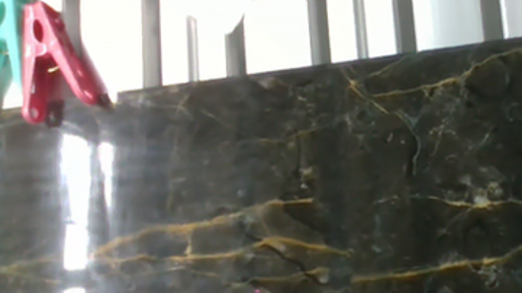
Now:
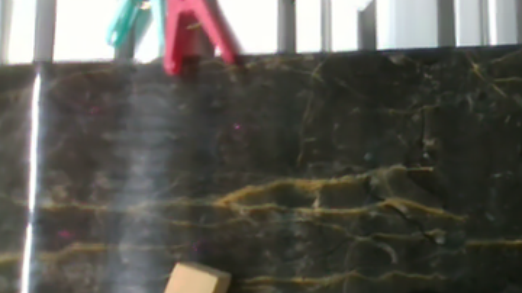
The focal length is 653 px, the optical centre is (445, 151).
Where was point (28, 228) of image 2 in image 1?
out of view
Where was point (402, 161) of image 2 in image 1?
[278, 195]
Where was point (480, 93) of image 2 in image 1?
[359, 112]
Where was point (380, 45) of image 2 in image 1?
[250, 70]
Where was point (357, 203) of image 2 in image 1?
[232, 246]
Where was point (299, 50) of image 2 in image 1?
[165, 83]
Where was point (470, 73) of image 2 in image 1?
[347, 90]
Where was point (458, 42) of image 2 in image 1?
[334, 58]
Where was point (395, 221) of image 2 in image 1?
[273, 262]
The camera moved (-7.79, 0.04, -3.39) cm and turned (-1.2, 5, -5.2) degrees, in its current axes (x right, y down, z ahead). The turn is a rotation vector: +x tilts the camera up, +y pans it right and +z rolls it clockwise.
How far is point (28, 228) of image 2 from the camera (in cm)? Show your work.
Same point in image 1: out of view, so can't triangulate
Depth by eye ≈ 30.7 cm
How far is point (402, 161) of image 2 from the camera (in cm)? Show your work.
Same point in image 1: (278, 195)
Lens distortion: small
Without the rotation = (278, 195) rotated by (1.2, -5, 5.2) degrees = (213, 164)
Disparity in x = 213 - 402 = -189 px
Pixels from centre = 213 - 445 = -232 px
Depth = (focal length * move right - pixels from centre * move ahead) / disparity = (653 * (-7.79) - (-232) * (-3.39)) / (-189) = (-5086.87 - 786.48) / (-189) = -5873.35 / (-189) = 31.1 cm
